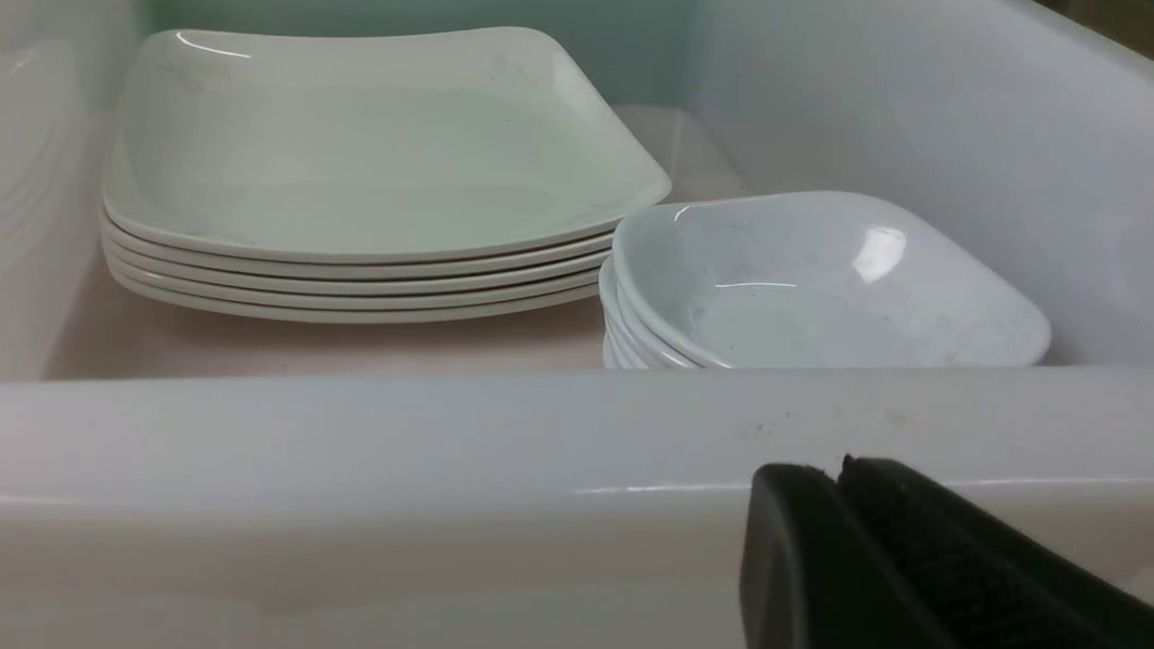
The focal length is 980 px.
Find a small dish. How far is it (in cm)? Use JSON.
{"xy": [809, 280], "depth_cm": 34.2}
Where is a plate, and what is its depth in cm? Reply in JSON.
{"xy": [424, 146], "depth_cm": 46.5}
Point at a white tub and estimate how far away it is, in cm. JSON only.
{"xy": [814, 47], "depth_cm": 44.8}
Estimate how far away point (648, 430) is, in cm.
12.3
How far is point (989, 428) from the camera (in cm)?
13.6
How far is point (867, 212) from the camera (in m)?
0.35
